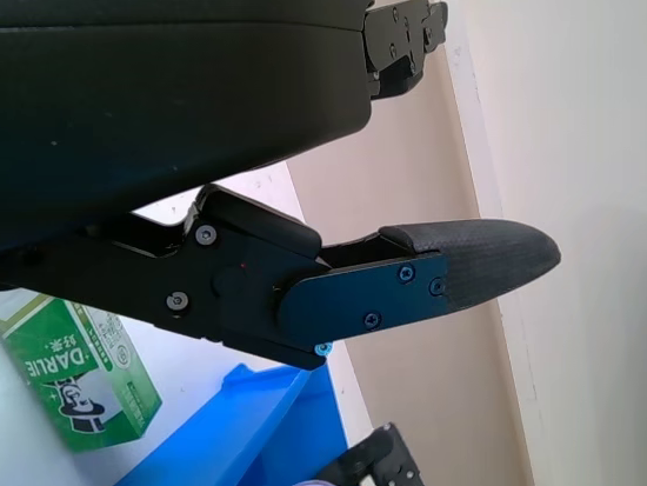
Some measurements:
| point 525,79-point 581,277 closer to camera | point 525,79 |
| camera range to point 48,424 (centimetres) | 20.9 |
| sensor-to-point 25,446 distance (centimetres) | 19.8 |
